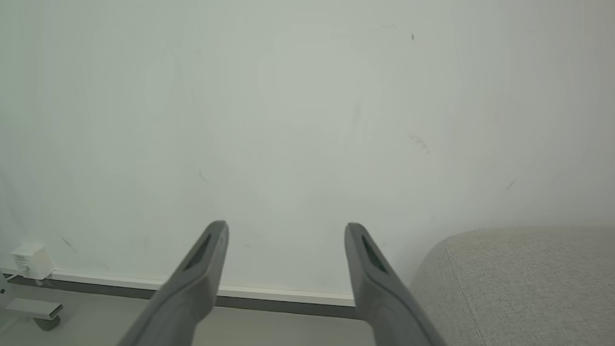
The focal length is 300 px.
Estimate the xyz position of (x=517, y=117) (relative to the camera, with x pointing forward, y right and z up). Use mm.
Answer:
(488, 333, 88)

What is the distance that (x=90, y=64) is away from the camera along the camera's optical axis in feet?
1.784

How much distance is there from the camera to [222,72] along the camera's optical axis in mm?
520

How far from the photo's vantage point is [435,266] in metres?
0.410

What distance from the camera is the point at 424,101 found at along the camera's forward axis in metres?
0.497

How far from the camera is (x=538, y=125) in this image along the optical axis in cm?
48.9

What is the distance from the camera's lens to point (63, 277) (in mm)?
767

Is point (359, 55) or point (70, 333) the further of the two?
point (70, 333)

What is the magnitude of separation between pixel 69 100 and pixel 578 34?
891 mm

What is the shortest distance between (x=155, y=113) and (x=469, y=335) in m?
0.600

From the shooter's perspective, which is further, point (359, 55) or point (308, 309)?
point (308, 309)

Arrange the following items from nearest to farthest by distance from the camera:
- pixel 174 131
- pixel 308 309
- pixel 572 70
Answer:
pixel 572 70
pixel 174 131
pixel 308 309

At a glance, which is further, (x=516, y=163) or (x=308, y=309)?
(x=308, y=309)

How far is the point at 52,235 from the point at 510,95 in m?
1.065

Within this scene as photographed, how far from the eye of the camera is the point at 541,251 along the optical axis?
35.7cm

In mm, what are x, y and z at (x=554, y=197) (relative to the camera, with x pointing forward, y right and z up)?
(528, 430, -44)

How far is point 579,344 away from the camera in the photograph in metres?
0.240

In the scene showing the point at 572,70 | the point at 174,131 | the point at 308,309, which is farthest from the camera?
the point at 308,309

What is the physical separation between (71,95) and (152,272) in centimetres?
45.3

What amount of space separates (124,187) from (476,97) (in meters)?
0.711

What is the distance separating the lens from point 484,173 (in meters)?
0.528

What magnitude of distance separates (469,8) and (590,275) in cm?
37.4

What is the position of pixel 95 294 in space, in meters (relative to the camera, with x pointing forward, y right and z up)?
(0.773, -0.598, -0.342)
